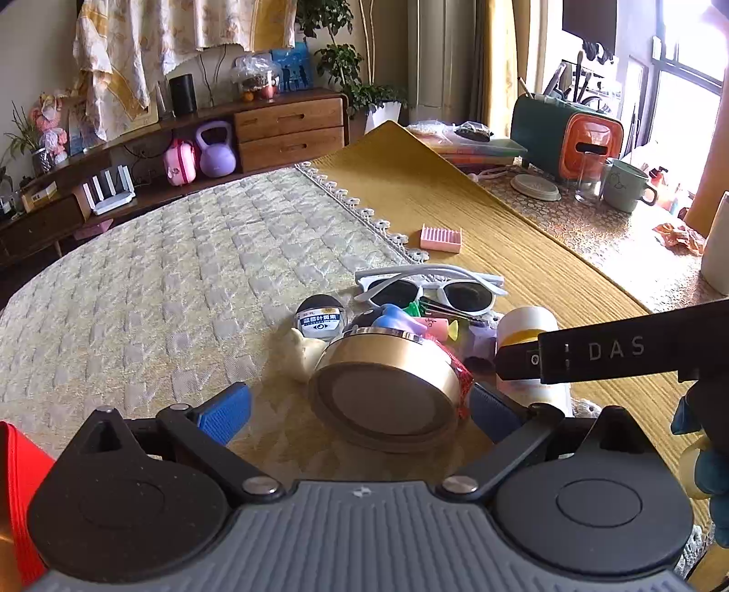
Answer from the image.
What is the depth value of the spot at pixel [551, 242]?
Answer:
Close to 35.1 centimeters.
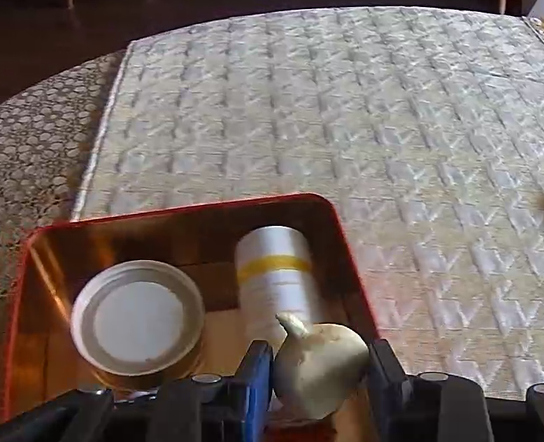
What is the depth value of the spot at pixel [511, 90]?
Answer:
Close to 50.3 centimeters.
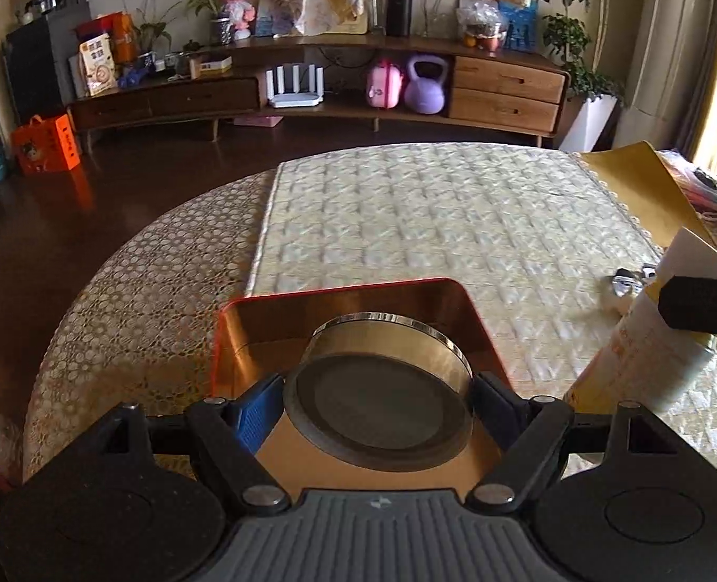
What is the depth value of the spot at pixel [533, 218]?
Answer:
Close to 47.1 centimeters.
